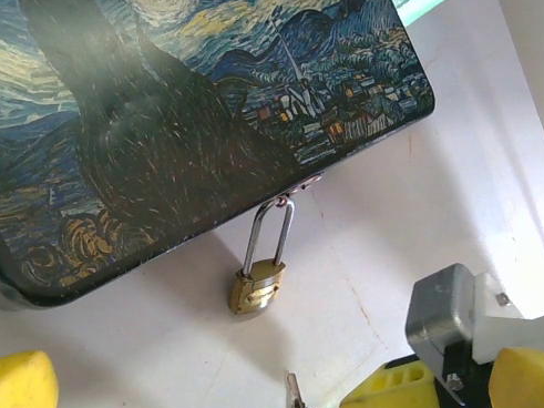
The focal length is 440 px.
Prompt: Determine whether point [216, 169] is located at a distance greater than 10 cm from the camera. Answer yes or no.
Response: yes

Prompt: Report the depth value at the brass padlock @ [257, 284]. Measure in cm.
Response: 23.1 cm

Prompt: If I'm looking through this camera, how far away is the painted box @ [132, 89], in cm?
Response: 14.6 cm

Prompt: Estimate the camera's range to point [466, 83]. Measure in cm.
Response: 48.0 cm

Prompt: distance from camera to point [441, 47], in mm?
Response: 465 mm

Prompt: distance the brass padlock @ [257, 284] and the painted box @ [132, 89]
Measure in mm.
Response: 124 mm

